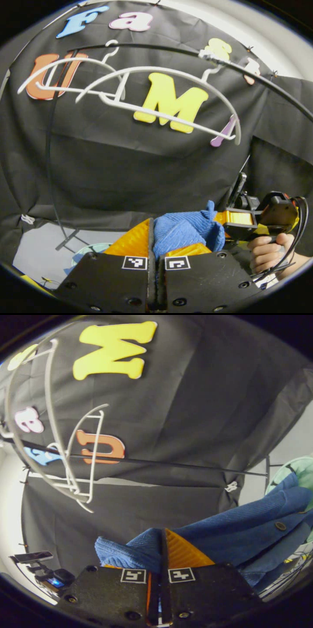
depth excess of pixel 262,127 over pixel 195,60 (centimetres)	12.7
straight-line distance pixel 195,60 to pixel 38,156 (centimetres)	103.3
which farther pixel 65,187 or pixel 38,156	pixel 65,187
